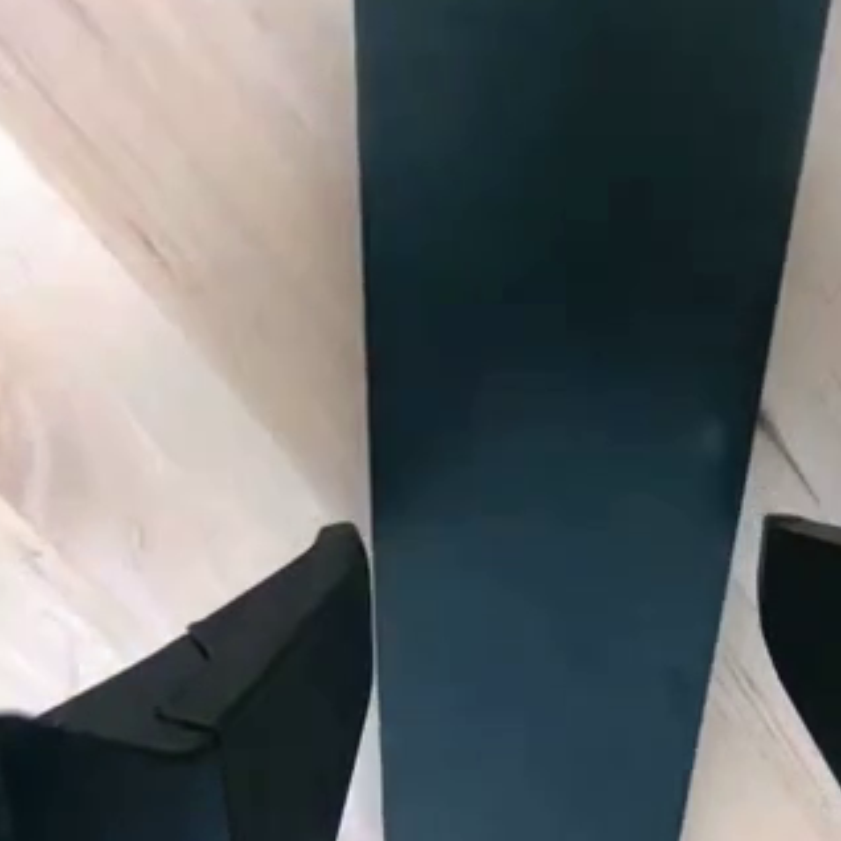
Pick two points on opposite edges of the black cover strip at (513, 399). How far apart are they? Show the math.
Physical span ≈ 4.7 cm
Opposite edges: (371, 399), (757, 399)
Apparent span = 757 − 371 = 386 px
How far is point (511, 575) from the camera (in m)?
0.115
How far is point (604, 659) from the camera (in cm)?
12.1
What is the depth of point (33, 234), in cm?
11.0
